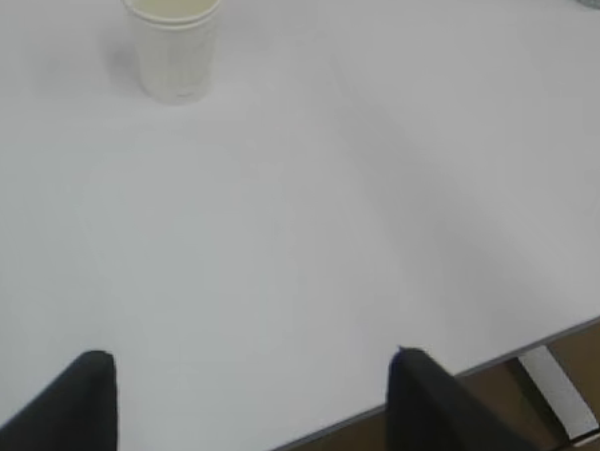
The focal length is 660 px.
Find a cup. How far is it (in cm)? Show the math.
Position in the image: (171, 24)
Endpoints: (130, 28), (215, 28)
Size in the image = 215 − 130 = 85 px
Physical size ≈ 5.8 cm
Depth = focal length × physical size ÷ size in the image = 660 × 5.8 ÷ 85 = 45.0 cm
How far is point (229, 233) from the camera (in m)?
0.435
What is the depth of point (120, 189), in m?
0.453
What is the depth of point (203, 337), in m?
0.393
